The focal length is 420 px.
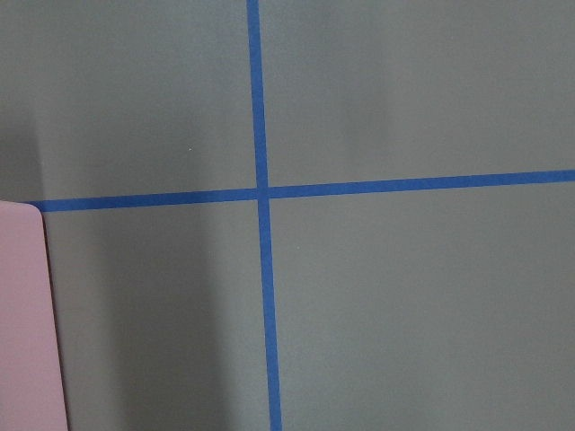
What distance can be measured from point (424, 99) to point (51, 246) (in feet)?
1.120

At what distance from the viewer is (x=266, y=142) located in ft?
1.161

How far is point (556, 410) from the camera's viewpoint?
14.50 inches

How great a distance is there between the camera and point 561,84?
14.05 inches

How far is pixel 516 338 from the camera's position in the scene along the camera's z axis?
365 mm

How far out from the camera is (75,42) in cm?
34.7

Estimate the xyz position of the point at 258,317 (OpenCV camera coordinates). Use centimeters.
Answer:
(-2.6, 8.9, 35.9)

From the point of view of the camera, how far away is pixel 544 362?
1.201ft

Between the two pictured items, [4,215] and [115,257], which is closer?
[4,215]

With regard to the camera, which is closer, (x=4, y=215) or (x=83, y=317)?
(x=4, y=215)

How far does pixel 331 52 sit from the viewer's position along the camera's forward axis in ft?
1.155

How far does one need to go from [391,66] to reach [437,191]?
0.374 ft

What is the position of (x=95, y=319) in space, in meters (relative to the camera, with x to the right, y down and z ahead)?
(-0.165, 0.090, 0.356)

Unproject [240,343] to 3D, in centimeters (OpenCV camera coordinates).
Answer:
(-4.2, 11.2, 35.9)

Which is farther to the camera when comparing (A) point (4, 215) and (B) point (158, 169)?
(B) point (158, 169)

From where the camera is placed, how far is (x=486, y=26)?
354 mm

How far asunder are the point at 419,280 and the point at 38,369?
1.034 feet

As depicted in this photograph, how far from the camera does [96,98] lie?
349mm

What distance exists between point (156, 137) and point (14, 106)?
12.2 cm

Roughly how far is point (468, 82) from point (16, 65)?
0.382 meters
